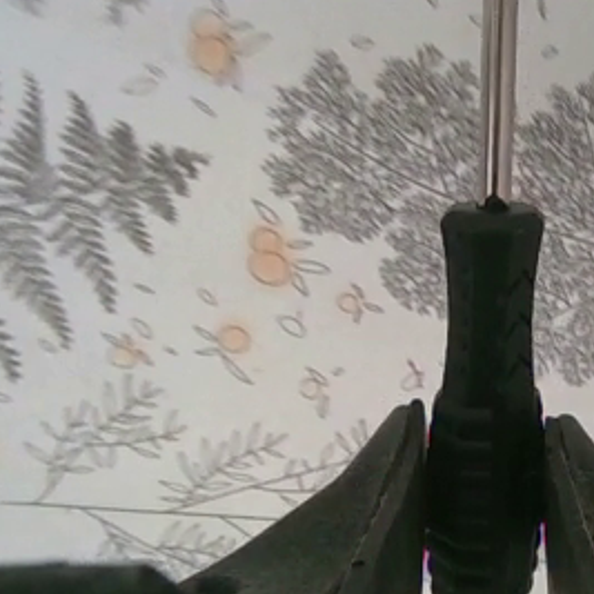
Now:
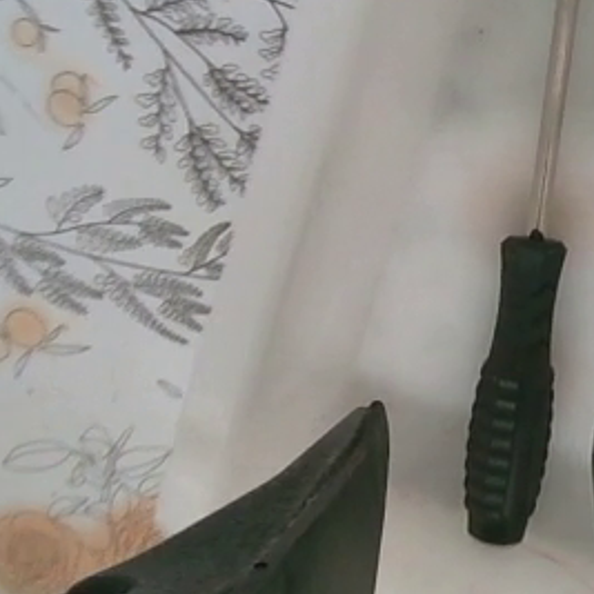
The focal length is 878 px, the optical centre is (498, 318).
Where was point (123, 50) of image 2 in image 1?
out of view
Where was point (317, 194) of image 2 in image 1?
out of view
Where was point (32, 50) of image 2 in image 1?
out of view
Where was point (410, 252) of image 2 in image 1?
out of view
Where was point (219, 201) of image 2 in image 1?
out of view
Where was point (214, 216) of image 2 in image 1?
out of view
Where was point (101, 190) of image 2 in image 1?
out of view
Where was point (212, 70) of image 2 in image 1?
out of view
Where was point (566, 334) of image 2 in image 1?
out of view
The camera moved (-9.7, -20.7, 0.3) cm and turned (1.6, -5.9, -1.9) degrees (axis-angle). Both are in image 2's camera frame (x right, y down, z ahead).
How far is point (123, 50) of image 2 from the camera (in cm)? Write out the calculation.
Same point in image 1: out of view, so can't triangulate
Depth by eye ≈ 21.6 cm
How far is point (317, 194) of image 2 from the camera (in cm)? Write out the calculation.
Same point in image 1: out of view, so can't triangulate
Depth by eye ≈ 21.6 cm
